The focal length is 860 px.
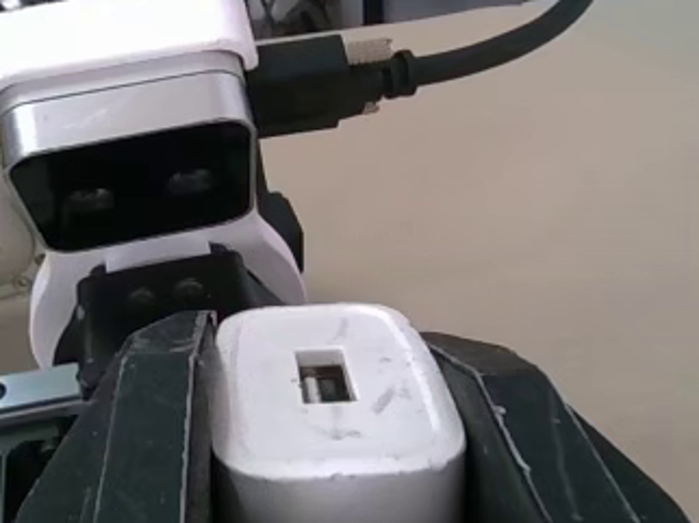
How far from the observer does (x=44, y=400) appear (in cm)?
16.5

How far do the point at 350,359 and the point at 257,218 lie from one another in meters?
0.12

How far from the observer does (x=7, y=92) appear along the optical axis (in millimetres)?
137

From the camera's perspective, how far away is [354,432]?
73 mm

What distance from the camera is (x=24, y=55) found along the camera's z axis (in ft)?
0.45

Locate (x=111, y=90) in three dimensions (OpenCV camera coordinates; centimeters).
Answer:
(-4.0, -2.9, 14.1)

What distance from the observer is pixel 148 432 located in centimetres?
6.7

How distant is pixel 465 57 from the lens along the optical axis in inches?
7.10

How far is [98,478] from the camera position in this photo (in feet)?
0.20

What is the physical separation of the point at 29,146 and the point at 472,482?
3.87 inches

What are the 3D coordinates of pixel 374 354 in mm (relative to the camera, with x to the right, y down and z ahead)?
(2, 9, 85)

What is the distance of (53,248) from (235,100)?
53 mm

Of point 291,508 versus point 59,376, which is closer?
point 291,508

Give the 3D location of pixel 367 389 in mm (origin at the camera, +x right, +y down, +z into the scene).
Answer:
(2, 12, 79)

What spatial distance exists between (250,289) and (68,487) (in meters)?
0.12

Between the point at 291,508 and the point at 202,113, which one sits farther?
the point at 202,113

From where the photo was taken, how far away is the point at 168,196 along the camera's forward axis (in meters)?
0.16

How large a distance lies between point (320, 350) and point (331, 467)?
0.062 feet

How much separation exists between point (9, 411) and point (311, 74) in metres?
0.09

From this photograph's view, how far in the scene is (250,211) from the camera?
18.0 centimetres
